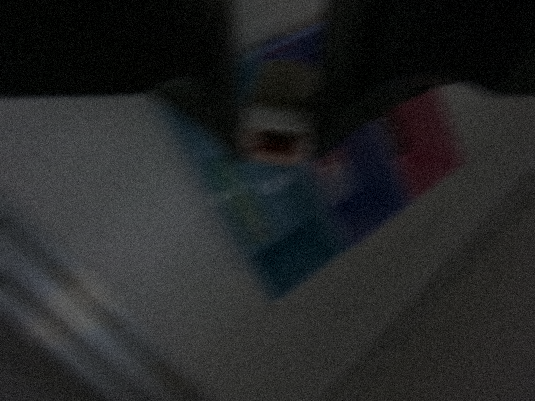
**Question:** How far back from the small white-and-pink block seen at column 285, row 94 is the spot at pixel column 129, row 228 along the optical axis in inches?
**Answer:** 5.2 inches

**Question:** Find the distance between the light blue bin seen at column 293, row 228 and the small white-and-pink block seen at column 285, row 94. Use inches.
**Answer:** 7.8 inches

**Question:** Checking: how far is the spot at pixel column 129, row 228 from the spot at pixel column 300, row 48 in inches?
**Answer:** 8.2 inches

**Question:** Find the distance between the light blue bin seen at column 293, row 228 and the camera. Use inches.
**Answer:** 12.7 inches

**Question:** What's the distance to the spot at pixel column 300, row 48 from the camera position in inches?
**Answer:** 11.0 inches

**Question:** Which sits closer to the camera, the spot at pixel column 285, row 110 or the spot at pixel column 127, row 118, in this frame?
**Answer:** The spot at pixel column 285, row 110

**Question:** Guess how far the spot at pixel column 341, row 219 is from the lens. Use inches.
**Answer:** 12.1 inches

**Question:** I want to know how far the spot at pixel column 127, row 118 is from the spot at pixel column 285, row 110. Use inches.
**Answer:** 7.1 inches

